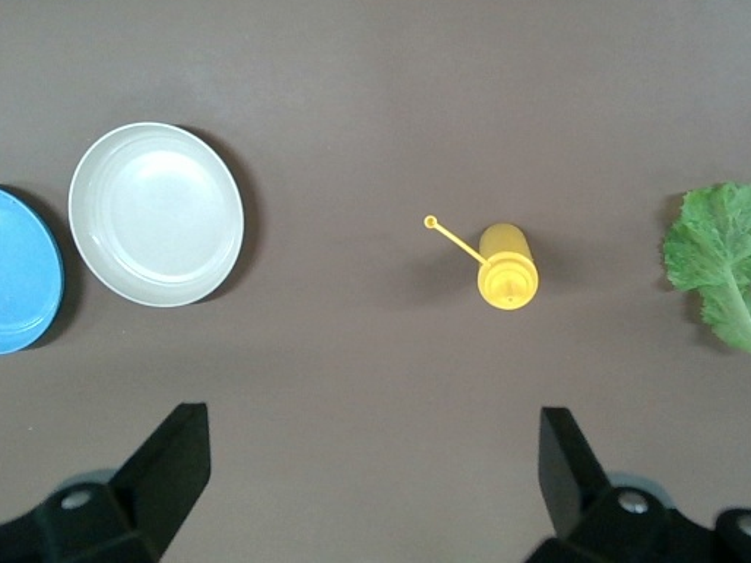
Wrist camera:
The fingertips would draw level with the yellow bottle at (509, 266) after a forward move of 27.5 cm.
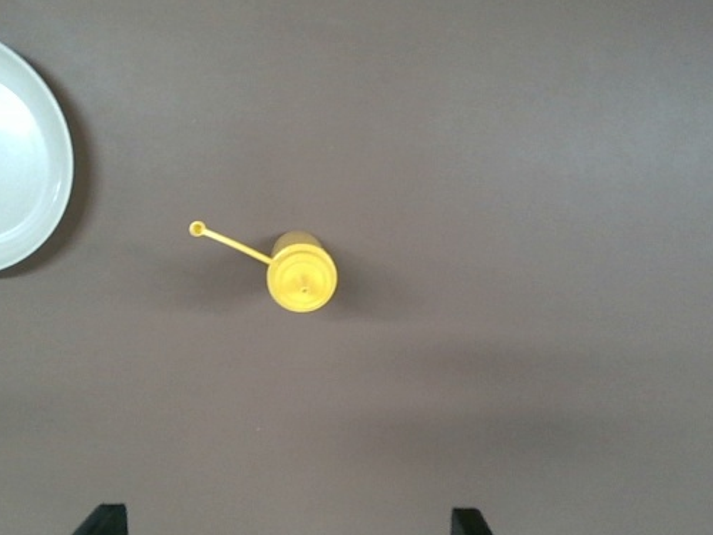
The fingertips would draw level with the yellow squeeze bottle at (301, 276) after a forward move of 21.0 cm.
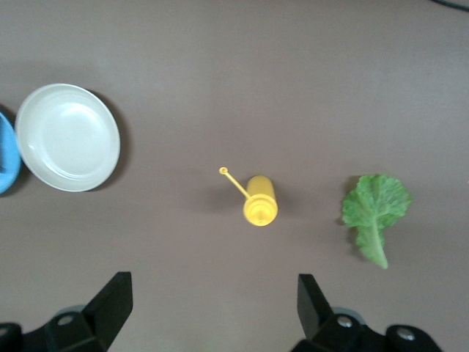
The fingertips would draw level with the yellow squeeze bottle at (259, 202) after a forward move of 23.3 cm.
